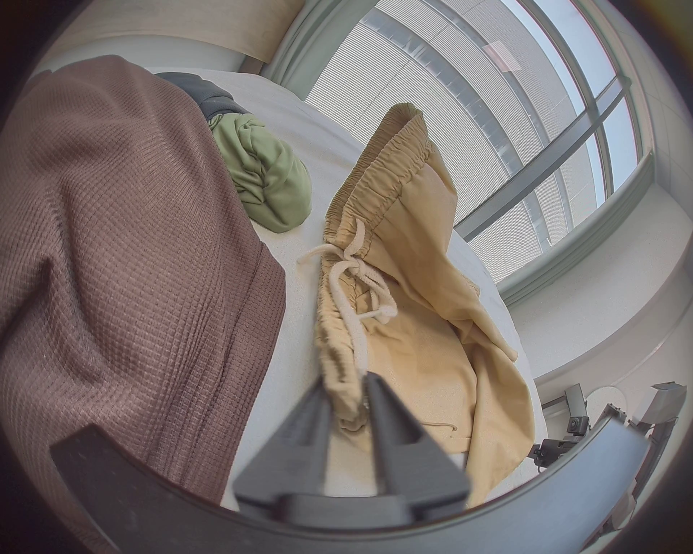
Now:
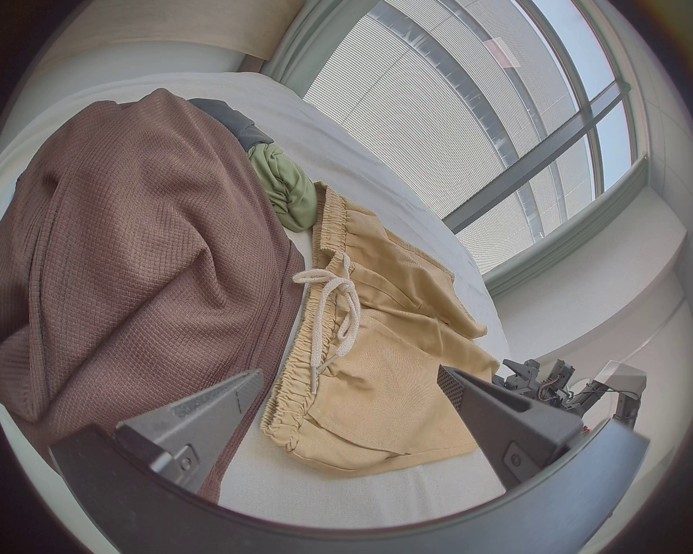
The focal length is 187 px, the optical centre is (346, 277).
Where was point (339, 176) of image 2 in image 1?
[341, 169]
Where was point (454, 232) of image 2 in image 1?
[465, 240]
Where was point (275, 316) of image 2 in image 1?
[214, 393]
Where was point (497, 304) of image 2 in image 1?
[512, 316]
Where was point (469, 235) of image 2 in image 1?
[478, 245]
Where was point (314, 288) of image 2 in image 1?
moved
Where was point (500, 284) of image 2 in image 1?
[511, 295]
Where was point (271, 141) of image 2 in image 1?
[247, 111]
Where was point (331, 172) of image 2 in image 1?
[332, 165]
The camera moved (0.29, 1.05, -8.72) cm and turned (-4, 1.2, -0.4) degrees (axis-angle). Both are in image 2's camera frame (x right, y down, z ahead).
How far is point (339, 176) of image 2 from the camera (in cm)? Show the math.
Match in image 1: (341, 169)
Lens distortion: too large to triangulate
Estimated depth ≈ 38.9 cm
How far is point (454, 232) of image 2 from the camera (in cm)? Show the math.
Match in image 1: (465, 240)
Lens distortion: too large to triangulate
Estimated depth ≈ 132.6 cm
